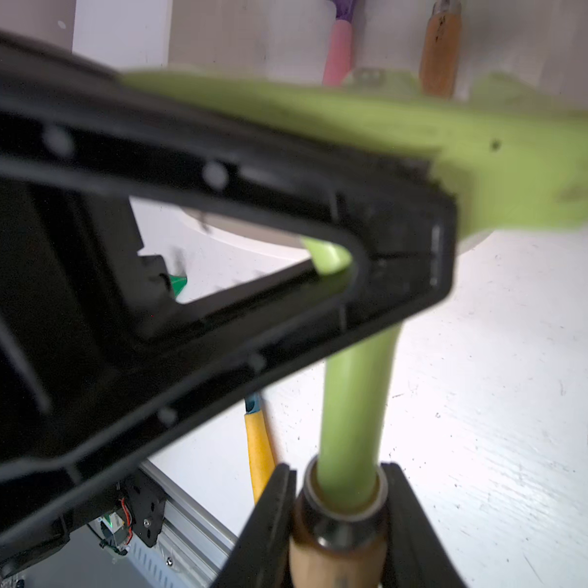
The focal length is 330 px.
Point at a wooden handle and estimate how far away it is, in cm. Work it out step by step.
Position in the image: (444, 27)
Opposite edges: (423, 51), (458, 56)
Size in pixels = √((458 − 423)² + (56 − 51)²) = 35 px
Real size ≈ 2.3 cm
Distance = focal length × real size ÷ size in pixels = 330 × 2.3 ÷ 35 = 21.7 cm
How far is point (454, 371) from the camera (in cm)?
24.0
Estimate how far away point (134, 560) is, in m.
0.44
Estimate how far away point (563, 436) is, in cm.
20.8
